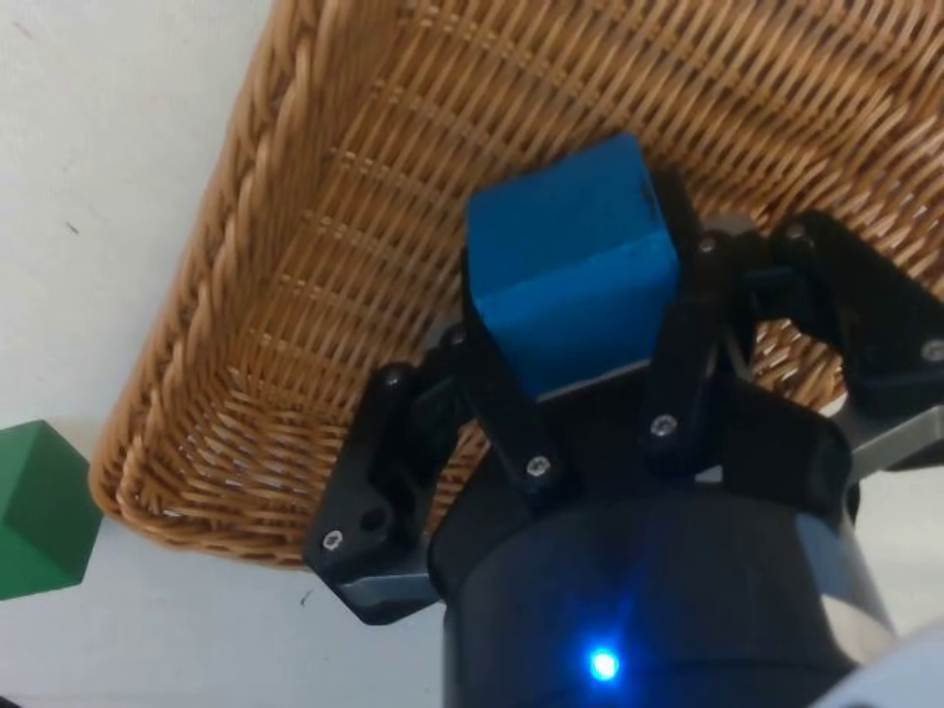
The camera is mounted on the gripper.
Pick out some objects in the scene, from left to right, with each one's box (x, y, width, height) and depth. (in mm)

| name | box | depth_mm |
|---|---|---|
| green cube | [0, 420, 102, 180] | 360 |
| brown wicker basket | [93, 0, 851, 566] | 287 |

